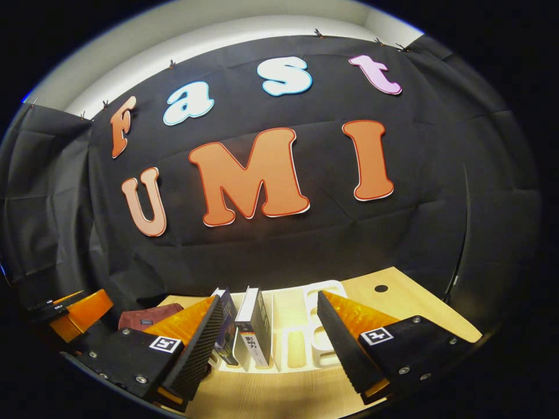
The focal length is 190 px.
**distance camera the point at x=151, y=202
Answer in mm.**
roughly 625 mm

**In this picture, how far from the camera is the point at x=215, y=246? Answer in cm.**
roughly 65.6 cm

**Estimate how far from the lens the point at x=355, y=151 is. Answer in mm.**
roughly 543 mm

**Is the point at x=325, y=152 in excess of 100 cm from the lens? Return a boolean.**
false

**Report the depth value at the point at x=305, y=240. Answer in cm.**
roughly 63.8 cm

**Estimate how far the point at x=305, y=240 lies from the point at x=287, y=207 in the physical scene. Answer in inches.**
roughly 5.9 in

